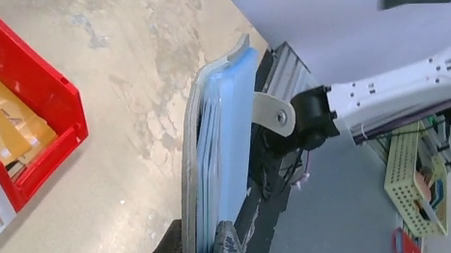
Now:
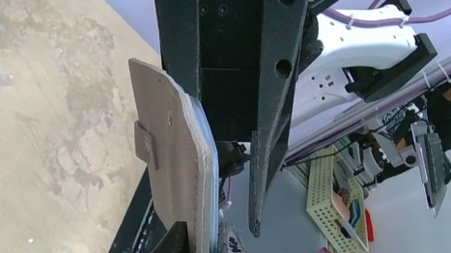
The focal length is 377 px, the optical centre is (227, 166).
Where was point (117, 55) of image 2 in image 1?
[204, 16]
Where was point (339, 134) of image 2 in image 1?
[431, 110]
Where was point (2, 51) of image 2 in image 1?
[98, 12]
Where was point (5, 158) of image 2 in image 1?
[101, 121]
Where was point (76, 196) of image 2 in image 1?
[163, 161]
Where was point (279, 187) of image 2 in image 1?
[358, 161]
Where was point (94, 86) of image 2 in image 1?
[181, 49]
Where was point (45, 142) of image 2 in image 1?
[136, 105]
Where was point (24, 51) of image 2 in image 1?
[118, 12]
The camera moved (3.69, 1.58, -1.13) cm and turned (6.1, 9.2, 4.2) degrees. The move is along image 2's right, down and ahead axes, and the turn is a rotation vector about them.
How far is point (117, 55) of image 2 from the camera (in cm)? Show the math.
Match in image 1: (204, 16)
Lens distortion: small
Corrected for the turn = (204, 16) rotated by (-6.1, -9.2, -4.2) degrees = (135, 62)
Parallax in x = 135 - 117 = 18 px
Pixels from centre = 135 - 227 = -92 px
Depth = (focal length * move right - pixels from centre * move ahead) / parallax = (377 * 3.69 - (-92) * (-1.13)) / 18 = (1391.13 - 103.96) / 18 = 1287.17 / 18 = 71.5 cm
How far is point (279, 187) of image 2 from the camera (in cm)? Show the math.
Match in image 1: (358, 161)
Lens distortion: small
Corrected for the turn = (358, 161) rotated by (-6.1, -9.2, -4.2) degrees = (294, 194)
Parallax in x = 294 - 279 = 15 px
Pixels from centre = 294 - 227 = 67 px
Depth = (focal length * move right - pixels from centre * move ahead) / parallax = (377 * 3.69 - 67 * (-1.13)) / 15 = (1391.13 - (-75.71)) / 15 = 1466.84 / 15 = 97.8 cm
